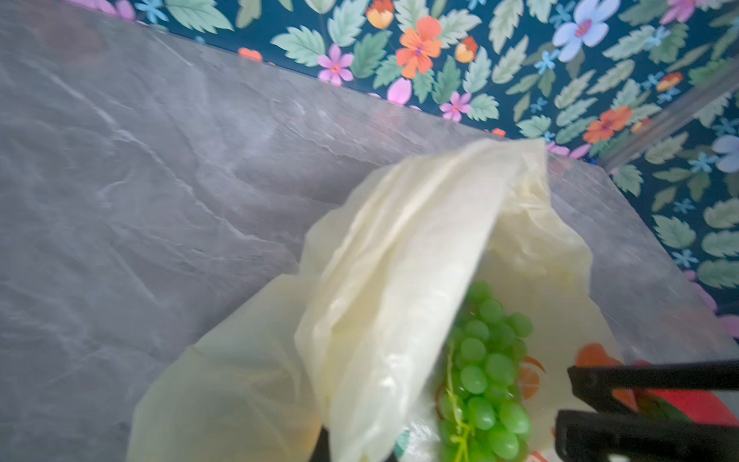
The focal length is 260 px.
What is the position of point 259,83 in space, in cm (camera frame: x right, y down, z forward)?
(-15.0, -18.7, 34.9)

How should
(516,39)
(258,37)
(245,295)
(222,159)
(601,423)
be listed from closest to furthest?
(601,423)
(245,295)
(222,159)
(258,37)
(516,39)

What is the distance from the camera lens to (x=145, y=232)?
0.201 meters

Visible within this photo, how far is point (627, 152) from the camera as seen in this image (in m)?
0.658

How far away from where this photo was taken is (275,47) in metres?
0.396

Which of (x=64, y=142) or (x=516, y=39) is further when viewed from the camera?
(x=516, y=39)

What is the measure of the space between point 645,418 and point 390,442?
0.087 metres

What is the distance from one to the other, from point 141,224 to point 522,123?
2.199ft

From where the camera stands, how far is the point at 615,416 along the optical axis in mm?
91

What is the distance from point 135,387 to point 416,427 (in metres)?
0.198

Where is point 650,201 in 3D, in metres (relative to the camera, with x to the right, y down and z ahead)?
(0.634, -0.062, 0.624)

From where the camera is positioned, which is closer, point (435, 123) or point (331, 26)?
point (331, 26)

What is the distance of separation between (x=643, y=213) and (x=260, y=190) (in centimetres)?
82.5

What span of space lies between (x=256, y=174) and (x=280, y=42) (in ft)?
0.806

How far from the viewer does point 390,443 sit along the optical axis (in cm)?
6.2

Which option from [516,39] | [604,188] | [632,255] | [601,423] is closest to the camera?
[601,423]

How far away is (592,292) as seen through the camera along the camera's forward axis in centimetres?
39.1

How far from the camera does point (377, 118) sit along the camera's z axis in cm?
41.2

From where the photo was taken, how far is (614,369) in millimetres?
140

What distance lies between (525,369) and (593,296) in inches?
9.69

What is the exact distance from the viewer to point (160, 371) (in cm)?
16.2

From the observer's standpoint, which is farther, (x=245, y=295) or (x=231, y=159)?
(x=231, y=159)

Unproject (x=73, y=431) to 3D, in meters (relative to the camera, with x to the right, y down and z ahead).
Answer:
(-0.166, 0.105, 0.135)
